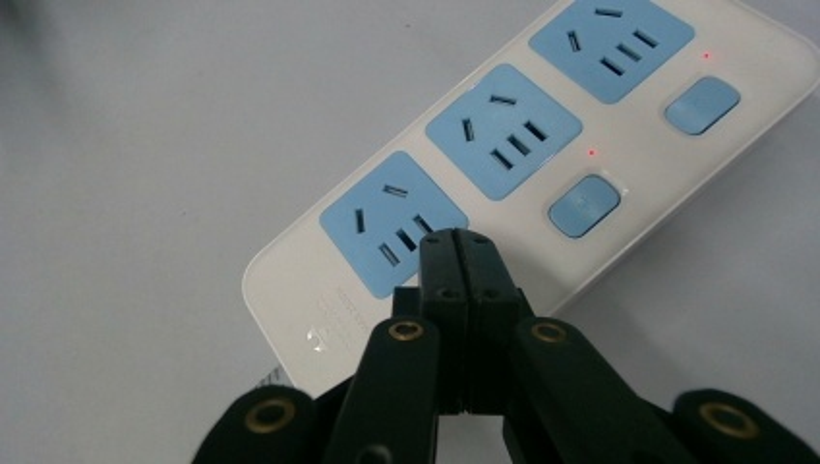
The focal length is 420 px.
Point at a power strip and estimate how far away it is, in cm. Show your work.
Location: (540, 165)
Edges: (450, 91), (602, 271)
Size in the image = sqrt((602 - 450)**2 + (271 - 91)**2) = 236 px
Physical size ~ 6.9 cm
Distance = focal length * physical size / size in the image = 420 * 6.9 / 236 = 12.3 cm
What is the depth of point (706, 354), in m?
0.118
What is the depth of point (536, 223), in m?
0.113
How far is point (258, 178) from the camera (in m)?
0.176
